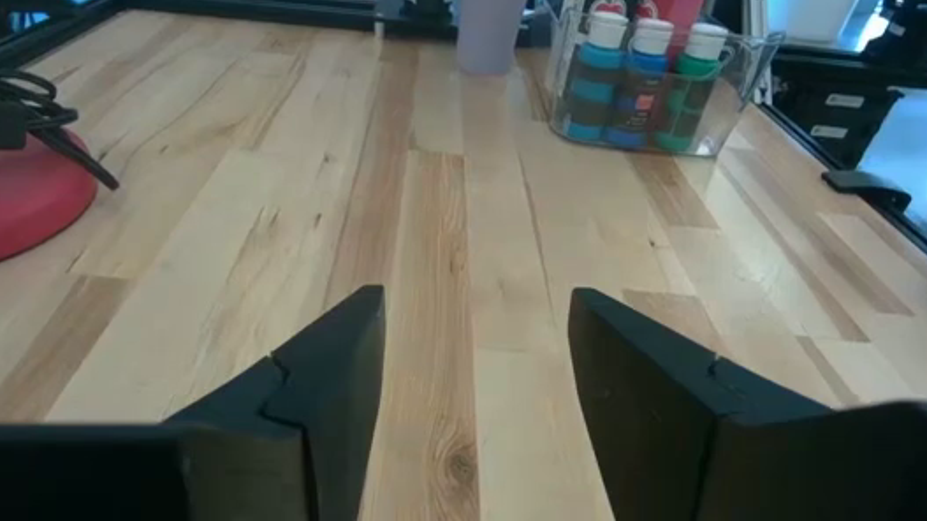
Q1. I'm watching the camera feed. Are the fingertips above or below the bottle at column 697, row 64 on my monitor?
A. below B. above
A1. A

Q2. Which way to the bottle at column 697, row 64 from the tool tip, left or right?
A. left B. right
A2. B

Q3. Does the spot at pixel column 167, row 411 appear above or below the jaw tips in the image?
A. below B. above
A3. A

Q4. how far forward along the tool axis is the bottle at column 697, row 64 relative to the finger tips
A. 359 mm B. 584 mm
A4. A

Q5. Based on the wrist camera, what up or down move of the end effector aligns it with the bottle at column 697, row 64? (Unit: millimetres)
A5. 11 mm up.

